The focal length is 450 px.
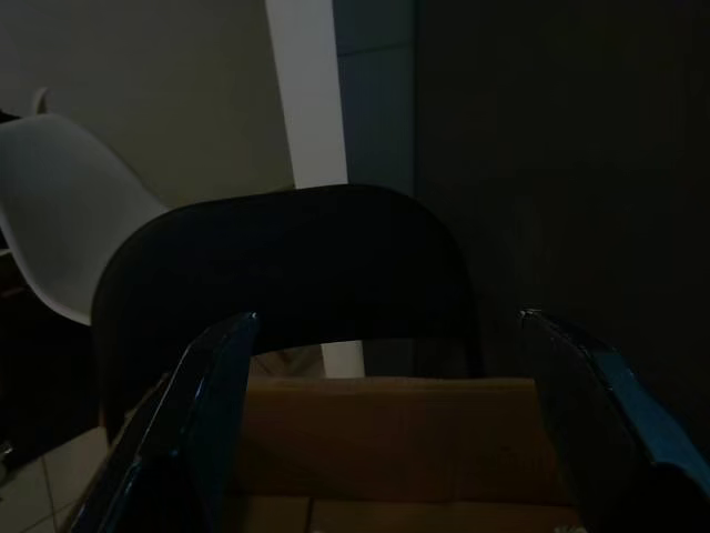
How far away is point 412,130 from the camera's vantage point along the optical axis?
0.65m

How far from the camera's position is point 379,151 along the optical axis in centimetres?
63.3

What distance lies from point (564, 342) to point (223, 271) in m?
0.41

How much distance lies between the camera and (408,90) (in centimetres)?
62.2

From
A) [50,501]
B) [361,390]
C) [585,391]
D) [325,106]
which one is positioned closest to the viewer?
[585,391]

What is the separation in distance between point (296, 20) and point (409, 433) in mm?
501

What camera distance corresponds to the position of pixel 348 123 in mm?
587

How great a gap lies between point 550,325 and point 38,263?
1.02 metres

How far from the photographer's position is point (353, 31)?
0.54 meters

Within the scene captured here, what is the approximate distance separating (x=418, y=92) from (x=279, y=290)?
338mm

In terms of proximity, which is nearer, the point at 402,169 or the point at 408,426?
the point at 408,426

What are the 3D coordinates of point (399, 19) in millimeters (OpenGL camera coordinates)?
(57, 306, -573)

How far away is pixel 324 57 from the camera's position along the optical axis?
556mm

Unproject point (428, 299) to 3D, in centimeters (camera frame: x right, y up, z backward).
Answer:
(8.1, -4.2, -49.5)

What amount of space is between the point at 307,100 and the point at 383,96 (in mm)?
102

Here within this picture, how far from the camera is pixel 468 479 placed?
0.44m

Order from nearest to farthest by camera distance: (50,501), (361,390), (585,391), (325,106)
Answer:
(585,391)
(361,390)
(325,106)
(50,501)

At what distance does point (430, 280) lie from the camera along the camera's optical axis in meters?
0.50

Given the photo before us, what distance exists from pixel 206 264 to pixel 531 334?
39.6cm

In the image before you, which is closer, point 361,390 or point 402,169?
point 361,390

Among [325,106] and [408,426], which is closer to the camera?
[408,426]

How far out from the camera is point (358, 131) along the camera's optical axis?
0.60 metres

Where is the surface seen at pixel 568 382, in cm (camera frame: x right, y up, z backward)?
(4.1, -2.3, -8.6)
